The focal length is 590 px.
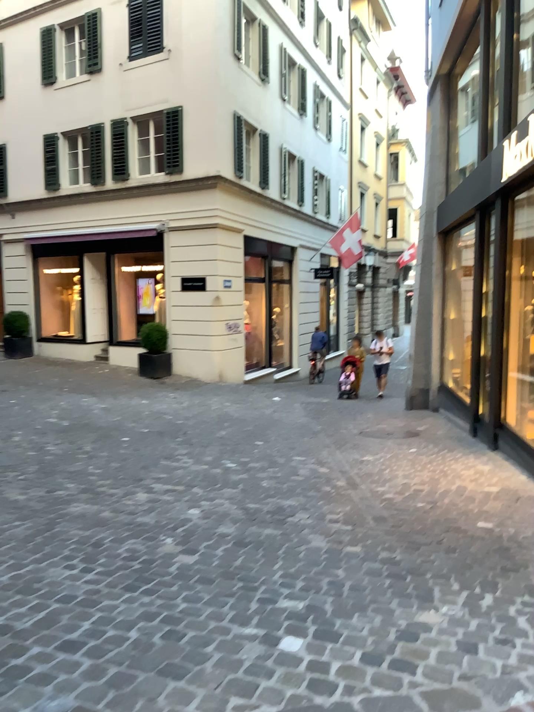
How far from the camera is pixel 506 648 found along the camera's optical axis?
2.13m

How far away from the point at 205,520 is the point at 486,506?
1.96m

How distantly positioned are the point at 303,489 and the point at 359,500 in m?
0.48

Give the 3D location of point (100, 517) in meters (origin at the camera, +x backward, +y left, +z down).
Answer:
(-3.59, 1.00, 1.03)

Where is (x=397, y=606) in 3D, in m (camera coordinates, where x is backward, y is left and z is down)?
(-2.45, -0.55, 1.07)

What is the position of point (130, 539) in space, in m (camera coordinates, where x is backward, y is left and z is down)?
(-3.20, 0.73, 1.03)

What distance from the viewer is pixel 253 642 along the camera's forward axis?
2.14 meters

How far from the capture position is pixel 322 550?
3.10 meters

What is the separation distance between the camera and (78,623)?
89.1 inches

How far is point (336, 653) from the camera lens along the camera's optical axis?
208cm

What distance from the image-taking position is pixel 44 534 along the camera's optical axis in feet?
10.7

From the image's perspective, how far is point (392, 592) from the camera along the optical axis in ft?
8.50

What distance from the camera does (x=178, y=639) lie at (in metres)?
2.16

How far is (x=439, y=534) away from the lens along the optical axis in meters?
3.44
